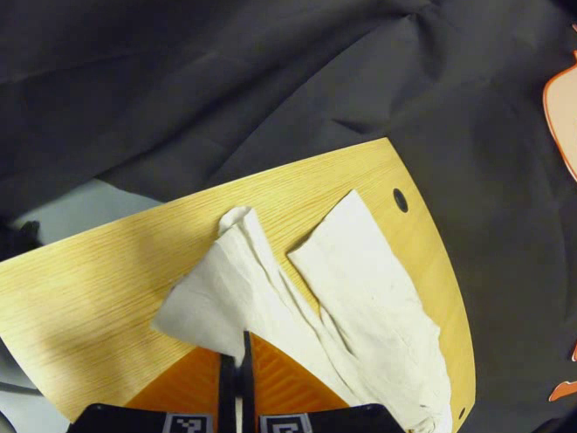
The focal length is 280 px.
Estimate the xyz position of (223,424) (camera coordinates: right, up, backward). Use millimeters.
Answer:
(-15, -71, -60)

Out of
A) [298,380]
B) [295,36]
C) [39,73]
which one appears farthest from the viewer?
[295,36]

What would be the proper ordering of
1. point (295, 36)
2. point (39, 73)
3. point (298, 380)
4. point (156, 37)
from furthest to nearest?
point (295, 36) → point (156, 37) → point (39, 73) → point (298, 380)

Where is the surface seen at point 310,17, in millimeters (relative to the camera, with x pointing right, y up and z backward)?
(68, 444, -422)

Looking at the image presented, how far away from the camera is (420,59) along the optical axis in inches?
18.93

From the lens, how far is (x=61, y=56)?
0.264 meters

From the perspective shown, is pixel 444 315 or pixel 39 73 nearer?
pixel 39 73

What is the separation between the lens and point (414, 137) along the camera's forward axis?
0.637m

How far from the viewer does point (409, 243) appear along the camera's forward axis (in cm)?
53.9

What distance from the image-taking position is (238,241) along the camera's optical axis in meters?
0.254

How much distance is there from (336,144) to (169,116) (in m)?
0.433

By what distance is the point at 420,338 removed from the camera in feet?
1.415

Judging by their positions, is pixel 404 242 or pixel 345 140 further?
pixel 345 140

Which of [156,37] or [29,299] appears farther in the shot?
[156,37]

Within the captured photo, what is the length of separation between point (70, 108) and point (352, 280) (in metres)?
0.630

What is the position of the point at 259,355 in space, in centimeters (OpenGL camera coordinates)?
(-1.0, -7.2, -11.2)

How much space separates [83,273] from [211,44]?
52.3 centimetres

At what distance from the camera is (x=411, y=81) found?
528 mm

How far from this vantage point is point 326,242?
0.357 meters

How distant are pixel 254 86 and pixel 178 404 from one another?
0.712 meters

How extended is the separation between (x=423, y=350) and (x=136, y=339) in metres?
0.493

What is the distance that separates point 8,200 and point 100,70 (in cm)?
52.7

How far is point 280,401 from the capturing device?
0.078 metres
